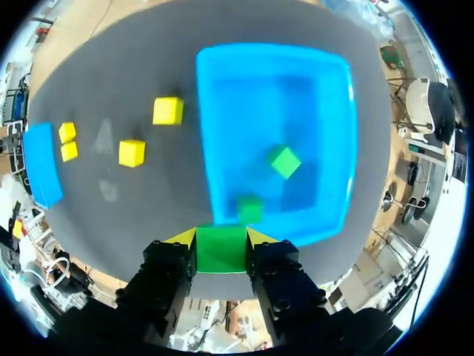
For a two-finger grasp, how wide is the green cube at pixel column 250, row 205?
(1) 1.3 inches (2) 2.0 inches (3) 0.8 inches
1
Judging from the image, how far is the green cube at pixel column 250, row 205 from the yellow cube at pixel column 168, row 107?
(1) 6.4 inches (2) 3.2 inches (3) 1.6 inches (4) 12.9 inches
1
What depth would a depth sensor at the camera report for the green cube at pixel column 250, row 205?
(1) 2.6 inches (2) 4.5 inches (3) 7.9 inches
3
